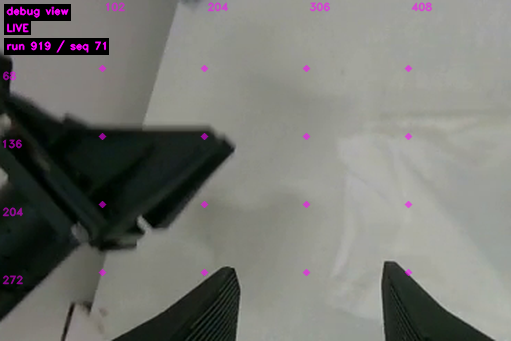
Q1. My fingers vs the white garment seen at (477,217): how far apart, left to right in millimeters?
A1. Around 88 millimetres right.

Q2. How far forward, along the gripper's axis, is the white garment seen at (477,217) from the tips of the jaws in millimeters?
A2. Approx. 105 millimetres.

